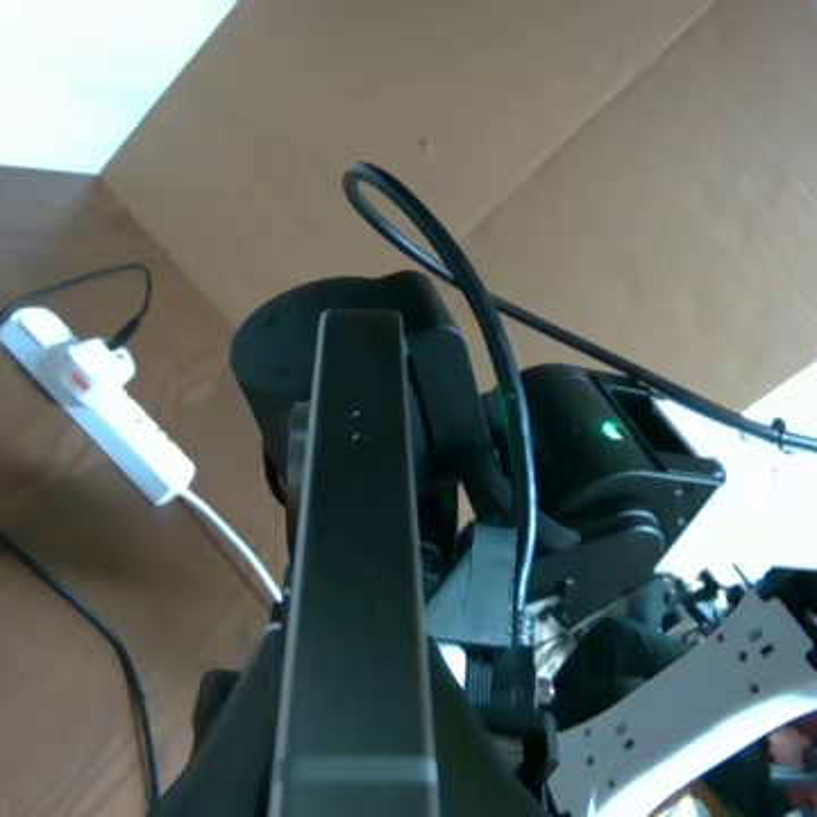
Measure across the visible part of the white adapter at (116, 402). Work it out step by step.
True size ≈ 20.5 cm
Edge pixels: (25, 308), (190, 479)
Size in the image = √((190 − 25)² + (479 − 308)²) = 238 px
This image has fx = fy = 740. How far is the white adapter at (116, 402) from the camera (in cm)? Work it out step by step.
Depth = focal length × true size / size in the image = 740 × 20.5 / 238 = 63.7 cm
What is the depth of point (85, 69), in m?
0.810
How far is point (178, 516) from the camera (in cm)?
66.0
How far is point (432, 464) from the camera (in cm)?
25.2
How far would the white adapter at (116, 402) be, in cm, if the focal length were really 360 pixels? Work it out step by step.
Depth = focal length × true size / size in the image = 360 × 20.5 / 238 = 31.0 cm
